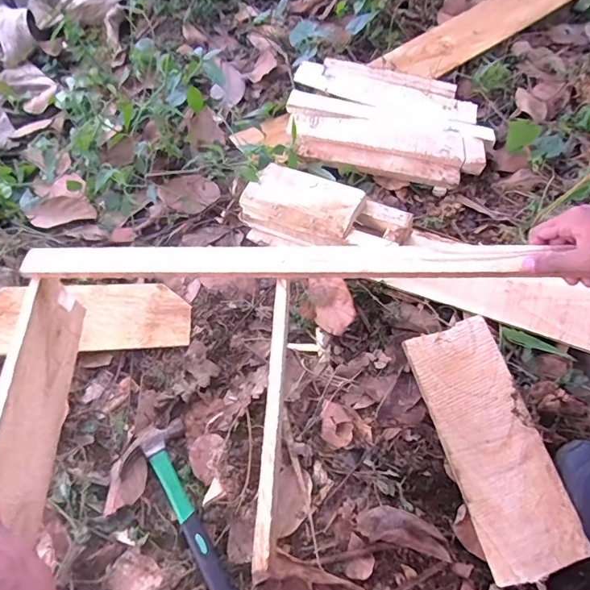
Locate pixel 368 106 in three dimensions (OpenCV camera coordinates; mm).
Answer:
(137, -349, 839)

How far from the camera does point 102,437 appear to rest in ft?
1.99

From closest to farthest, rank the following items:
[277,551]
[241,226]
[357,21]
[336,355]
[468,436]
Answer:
[277,551], [468,436], [336,355], [241,226], [357,21]

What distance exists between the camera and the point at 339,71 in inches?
33.72

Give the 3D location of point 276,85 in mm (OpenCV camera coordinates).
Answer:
(-38, -428, 922)

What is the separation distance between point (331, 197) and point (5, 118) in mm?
732

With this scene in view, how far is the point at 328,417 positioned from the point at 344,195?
1.090 ft

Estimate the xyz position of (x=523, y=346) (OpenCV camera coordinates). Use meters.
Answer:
(0.320, 0.073, 0.632)

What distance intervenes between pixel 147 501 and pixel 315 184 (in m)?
0.51

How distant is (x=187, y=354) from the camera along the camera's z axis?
664mm

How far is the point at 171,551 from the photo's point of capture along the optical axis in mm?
536

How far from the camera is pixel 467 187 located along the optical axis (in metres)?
0.81

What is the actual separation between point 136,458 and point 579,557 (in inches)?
21.59

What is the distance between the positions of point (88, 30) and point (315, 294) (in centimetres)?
89.8

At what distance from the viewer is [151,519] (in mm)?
551

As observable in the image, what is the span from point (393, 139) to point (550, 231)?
1.310 ft

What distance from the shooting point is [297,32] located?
3.110 ft

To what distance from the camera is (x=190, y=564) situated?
0.53 meters

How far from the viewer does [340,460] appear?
1.935 ft

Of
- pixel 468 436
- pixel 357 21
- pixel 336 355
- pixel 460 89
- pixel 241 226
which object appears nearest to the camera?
pixel 468 436

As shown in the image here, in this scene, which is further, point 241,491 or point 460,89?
point 460,89

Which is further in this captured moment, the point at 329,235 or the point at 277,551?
the point at 329,235
